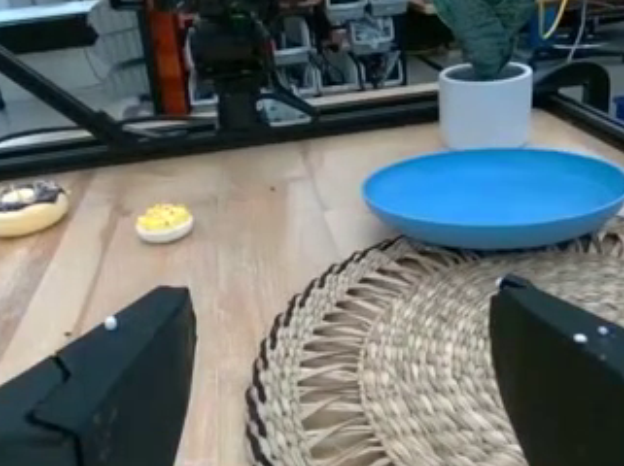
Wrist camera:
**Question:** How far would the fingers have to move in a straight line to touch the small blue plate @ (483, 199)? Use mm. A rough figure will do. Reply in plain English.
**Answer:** Distance from the fingertips to the small blue plate @ (483, 199): 435 millimeters.

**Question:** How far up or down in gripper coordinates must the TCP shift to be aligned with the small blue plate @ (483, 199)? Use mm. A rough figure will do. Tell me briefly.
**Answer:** Move 129 millimeters down.

